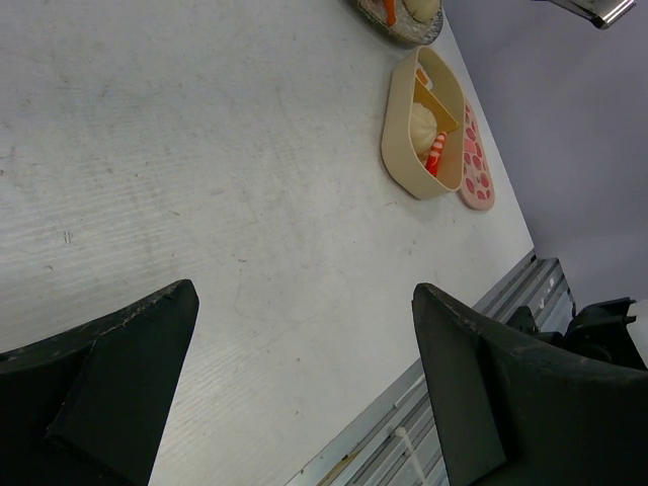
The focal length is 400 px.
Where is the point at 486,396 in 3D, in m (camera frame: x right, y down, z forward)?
(0.037, 0.032, 0.085)

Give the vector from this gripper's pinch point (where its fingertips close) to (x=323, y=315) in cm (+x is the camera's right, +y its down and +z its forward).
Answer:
(1.1, 4.0, 18.1)

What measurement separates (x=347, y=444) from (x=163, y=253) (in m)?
0.210

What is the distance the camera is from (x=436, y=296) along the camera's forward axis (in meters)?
0.123

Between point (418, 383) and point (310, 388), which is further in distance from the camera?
point (418, 383)

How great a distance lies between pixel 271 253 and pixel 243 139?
0.095 meters

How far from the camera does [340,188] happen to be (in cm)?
38.2

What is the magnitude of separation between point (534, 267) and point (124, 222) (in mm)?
668

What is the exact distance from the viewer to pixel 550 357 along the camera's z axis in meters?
0.077

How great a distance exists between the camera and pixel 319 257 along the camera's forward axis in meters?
0.343

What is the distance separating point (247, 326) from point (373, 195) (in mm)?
201

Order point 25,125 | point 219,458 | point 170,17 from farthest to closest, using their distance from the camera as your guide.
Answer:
point 170,17, point 219,458, point 25,125

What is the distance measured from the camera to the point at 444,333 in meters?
0.112

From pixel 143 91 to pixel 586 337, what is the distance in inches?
18.90

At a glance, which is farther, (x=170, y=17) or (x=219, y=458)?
(x=170, y=17)

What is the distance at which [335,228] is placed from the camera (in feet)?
1.194

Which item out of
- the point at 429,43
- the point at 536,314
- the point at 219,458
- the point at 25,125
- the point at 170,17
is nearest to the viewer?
the point at 25,125

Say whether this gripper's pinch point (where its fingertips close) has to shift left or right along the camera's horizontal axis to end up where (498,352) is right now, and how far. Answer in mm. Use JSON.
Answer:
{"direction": "right", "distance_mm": 43}

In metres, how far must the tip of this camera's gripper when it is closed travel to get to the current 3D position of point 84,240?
0.151

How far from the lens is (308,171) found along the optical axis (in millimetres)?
358

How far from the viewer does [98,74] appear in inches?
9.96

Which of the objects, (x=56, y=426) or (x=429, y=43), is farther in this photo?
(x=429, y=43)

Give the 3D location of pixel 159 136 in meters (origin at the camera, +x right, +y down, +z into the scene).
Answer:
(-0.108, -0.076, 0.272)

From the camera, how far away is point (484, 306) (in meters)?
0.524

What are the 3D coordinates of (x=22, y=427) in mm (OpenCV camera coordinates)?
(-48, 30, 64)

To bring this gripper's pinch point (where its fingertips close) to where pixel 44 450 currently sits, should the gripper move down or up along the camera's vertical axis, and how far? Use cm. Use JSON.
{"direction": "down", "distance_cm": 1.9}

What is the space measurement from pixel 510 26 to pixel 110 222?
0.690 meters
